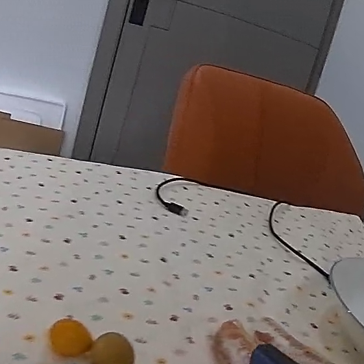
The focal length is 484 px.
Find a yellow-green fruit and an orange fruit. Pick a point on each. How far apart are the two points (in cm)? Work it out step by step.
Yellow-green fruit: pixel (113, 353), depth ≈ 29.2 cm
Orange fruit: pixel (70, 336), depth ≈ 29.8 cm
Offset in the image plane ≈ 2.9 cm
Depth offset = 29.8 - 29.2 = 0.6 cm
Distance = √(offset in the image plane² + depth offset²) = √(2.9² + 0.6²) = 3.0 cm
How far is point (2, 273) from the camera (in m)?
0.370
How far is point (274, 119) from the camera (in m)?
0.850
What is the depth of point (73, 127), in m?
1.846
